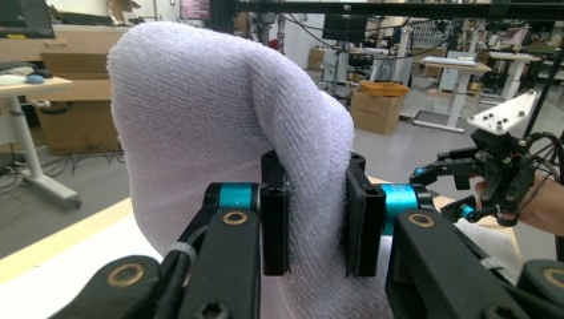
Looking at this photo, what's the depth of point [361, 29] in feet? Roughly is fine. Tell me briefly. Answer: Its depth is about 11ft.
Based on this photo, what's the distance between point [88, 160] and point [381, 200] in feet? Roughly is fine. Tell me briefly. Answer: Approximately 8ft.
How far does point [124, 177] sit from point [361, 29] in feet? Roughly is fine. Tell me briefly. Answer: Estimated: 10ft.
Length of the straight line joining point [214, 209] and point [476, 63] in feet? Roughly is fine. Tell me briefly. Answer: Estimated: 13ft.
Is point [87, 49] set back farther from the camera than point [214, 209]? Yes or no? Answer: Yes.
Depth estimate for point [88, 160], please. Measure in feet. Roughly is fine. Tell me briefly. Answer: Estimated at 7ft.
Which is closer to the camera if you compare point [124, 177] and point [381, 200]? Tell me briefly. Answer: Point [381, 200], I think.
